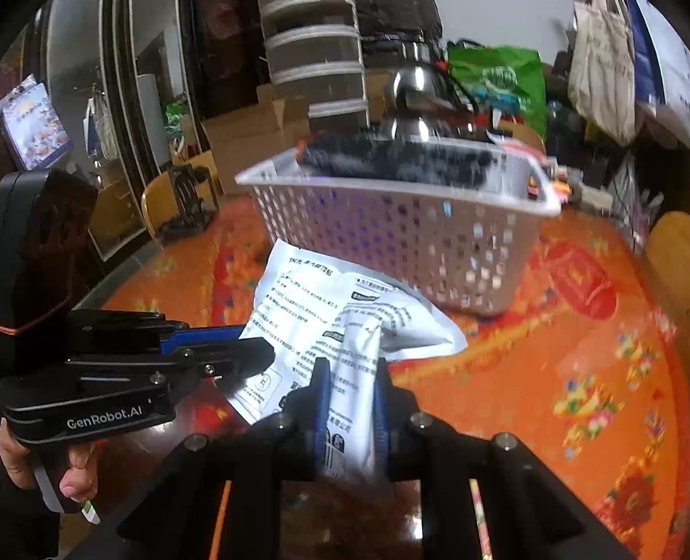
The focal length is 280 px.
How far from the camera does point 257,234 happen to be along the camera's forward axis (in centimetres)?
43.0

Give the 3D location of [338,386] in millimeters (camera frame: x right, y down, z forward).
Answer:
(-3, 48, 120)

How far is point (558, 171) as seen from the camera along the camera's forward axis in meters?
0.475

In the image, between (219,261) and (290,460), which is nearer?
(290,460)

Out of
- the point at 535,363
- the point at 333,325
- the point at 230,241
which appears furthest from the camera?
the point at 230,241

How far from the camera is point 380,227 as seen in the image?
0.221 m

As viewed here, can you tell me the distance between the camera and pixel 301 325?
0.530ft

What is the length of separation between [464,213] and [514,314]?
0.131 meters

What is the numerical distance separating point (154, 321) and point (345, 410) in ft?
0.415

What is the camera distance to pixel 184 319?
29.3 centimetres

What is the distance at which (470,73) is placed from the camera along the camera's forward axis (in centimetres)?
76.0

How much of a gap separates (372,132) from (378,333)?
560mm

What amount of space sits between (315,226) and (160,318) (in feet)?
0.516

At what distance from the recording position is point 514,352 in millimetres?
206

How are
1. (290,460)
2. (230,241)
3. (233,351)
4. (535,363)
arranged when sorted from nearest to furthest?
1. (290,460)
2. (233,351)
3. (535,363)
4. (230,241)

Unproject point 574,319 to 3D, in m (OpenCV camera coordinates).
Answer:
(0.240, 0.038, 0.219)

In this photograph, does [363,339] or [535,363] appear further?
[535,363]

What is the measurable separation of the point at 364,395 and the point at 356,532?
10.5cm

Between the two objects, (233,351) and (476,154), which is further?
(476,154)

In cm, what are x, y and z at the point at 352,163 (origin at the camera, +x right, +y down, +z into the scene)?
(0.6, -10.3, 23.4)

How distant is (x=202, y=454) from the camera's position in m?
0.060

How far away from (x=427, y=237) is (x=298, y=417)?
16.9 cm

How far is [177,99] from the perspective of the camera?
1512 mm
